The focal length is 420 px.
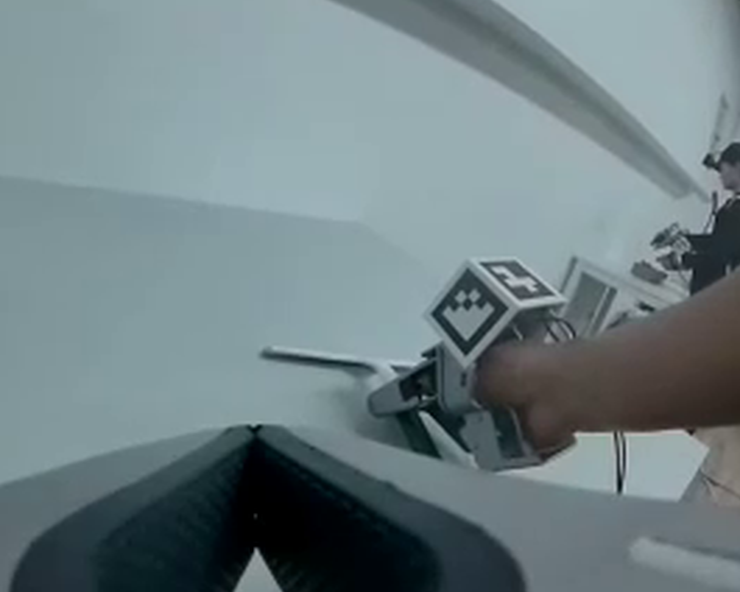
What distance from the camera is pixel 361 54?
3.356ft

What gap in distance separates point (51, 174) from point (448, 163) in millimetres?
1193

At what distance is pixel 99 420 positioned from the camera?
11.82 inches

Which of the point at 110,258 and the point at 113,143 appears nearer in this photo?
the point at 110,258

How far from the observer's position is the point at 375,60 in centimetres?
105.6

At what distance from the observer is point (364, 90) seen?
42.63 inches

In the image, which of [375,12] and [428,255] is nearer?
[375,12]

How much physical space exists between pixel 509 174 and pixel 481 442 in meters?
1.508

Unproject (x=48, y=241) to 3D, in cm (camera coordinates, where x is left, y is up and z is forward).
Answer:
(46.5, 6.8, 50.2)

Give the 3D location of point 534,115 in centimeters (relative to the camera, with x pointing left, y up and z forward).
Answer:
(-68.2, 69.0, 160.8)

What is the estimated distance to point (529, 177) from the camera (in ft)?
5.771

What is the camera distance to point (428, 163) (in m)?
1.357

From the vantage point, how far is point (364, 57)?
103.3 centimetres

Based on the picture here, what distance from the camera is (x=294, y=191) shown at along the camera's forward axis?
1098 mm

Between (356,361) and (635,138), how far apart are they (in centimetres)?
258.8

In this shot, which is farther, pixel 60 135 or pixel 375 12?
pixel 375 12

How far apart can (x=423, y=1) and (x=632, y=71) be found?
4.521 feet

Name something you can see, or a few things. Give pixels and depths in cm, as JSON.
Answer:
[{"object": "squeegee", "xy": [328, 356], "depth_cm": 52.1}]
